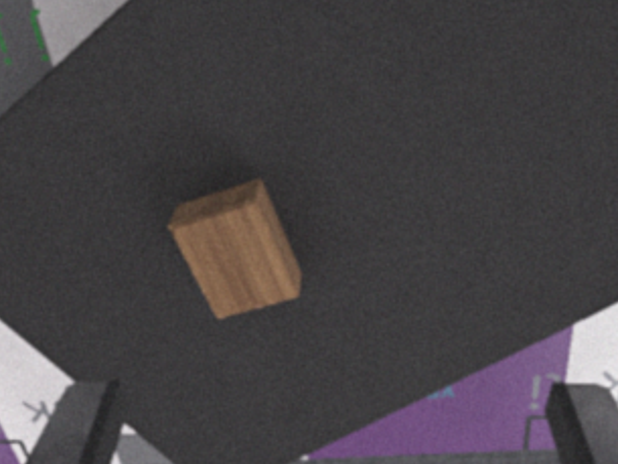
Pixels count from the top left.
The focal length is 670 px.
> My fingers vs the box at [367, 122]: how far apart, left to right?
right: 0.3 inches
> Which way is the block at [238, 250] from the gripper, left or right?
left
